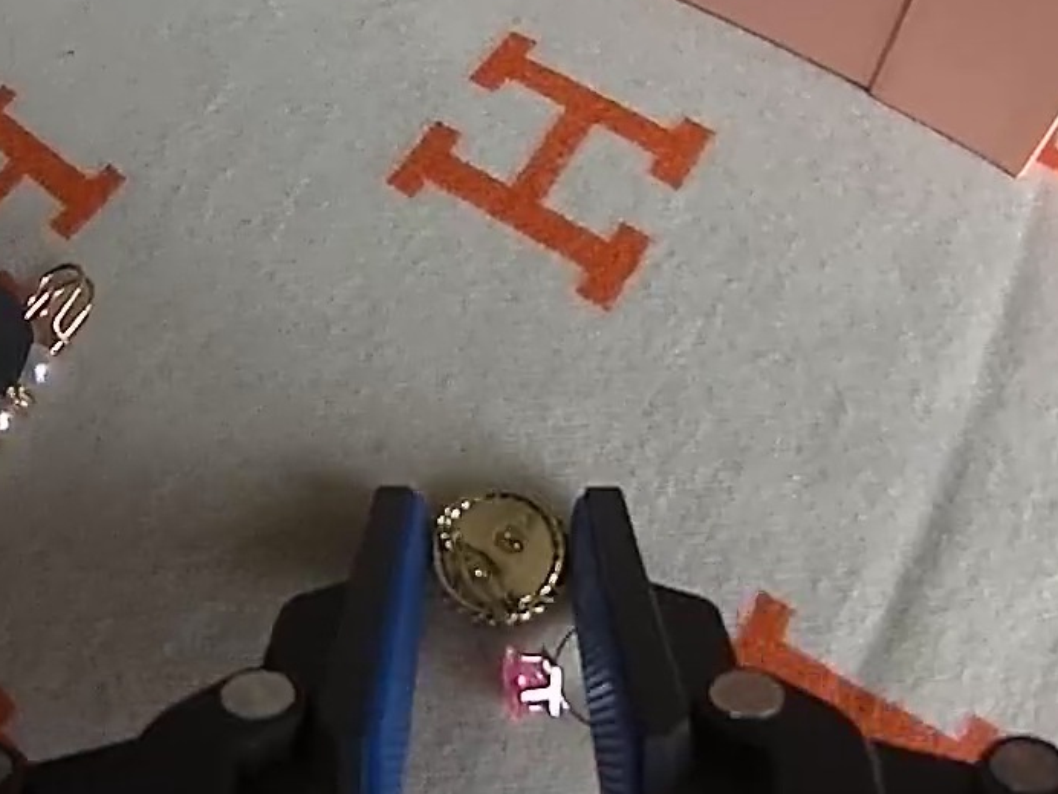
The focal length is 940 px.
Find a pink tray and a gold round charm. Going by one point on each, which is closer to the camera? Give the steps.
Pink tray: pixel (937, 8), depth ≈ 15.0 cm
Gold round charm: pixel (496, 546), depth ≈ 12.4 cm
Comparison: 12.4 < 15.0
Answer: gold round charm
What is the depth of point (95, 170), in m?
0.162
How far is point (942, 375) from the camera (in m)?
0.142
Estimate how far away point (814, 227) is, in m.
0.157
